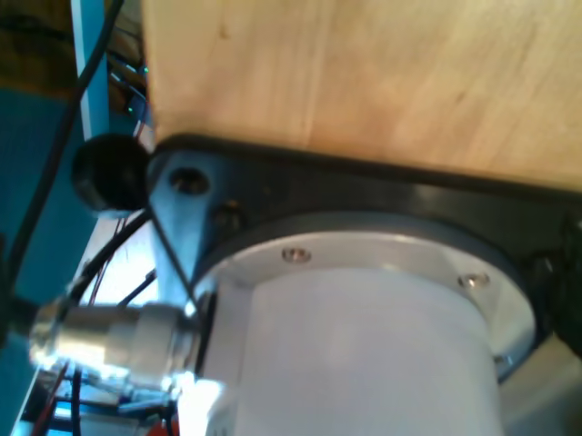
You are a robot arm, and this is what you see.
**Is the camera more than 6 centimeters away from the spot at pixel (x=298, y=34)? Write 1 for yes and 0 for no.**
1

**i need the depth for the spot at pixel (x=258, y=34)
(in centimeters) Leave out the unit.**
12.9

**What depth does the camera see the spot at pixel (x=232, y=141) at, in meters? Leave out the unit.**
0.154

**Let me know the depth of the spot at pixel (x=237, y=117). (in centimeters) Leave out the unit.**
14.8

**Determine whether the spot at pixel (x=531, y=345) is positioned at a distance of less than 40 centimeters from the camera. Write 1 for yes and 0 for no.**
1

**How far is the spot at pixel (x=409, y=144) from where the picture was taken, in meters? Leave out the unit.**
0.149

